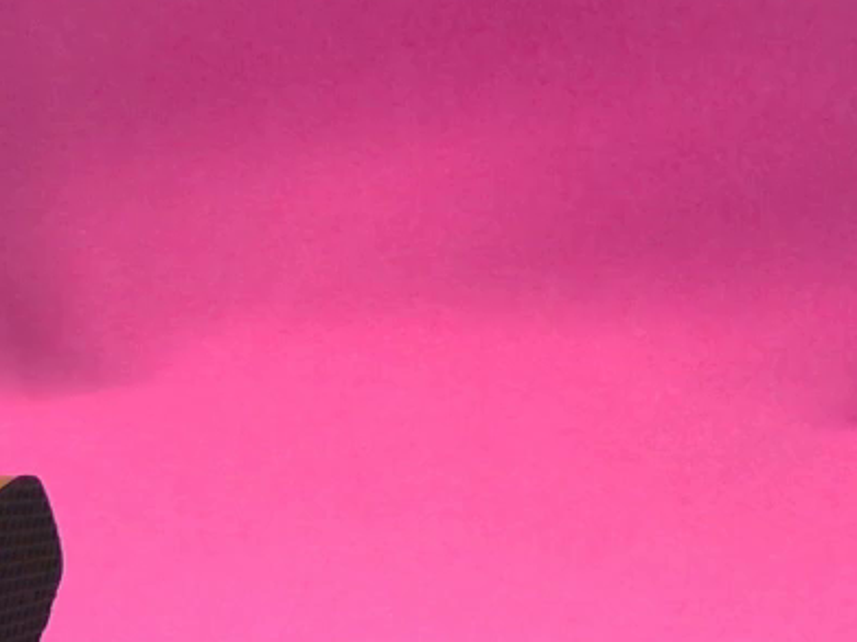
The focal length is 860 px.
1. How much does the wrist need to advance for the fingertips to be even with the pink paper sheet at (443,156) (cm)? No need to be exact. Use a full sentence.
To be level with the pink paper sheet at (443,156), the gripper must still advance 2 centimetres.
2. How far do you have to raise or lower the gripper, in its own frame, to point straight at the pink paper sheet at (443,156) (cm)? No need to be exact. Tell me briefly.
The gripper should go 4 centimetres up.
